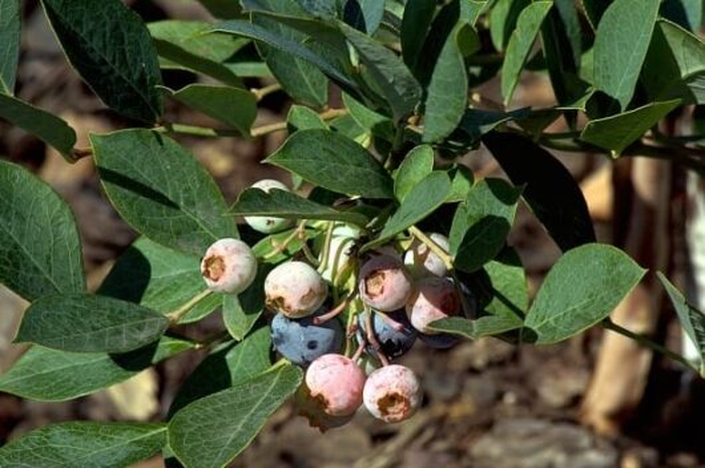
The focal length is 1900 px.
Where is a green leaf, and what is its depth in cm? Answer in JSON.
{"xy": [89, 323], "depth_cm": 38.5}
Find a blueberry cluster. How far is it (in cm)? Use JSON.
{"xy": [366, 309], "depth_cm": 38.1}
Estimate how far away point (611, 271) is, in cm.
37.3
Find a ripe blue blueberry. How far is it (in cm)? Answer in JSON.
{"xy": [306, 338], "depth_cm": 38.2}
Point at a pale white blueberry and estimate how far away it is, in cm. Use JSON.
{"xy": [294, 290], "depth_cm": 36.9}
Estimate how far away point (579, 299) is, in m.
0.378
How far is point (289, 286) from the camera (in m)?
0.370
